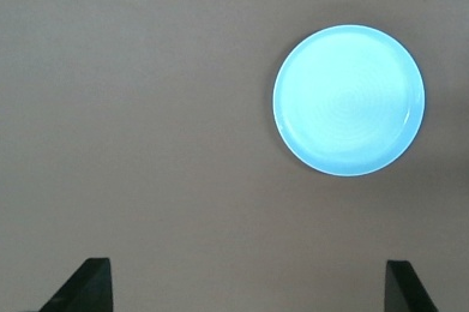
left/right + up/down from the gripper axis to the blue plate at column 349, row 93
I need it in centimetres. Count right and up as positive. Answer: (10.0, 4.7)
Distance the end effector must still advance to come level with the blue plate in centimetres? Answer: 42.6
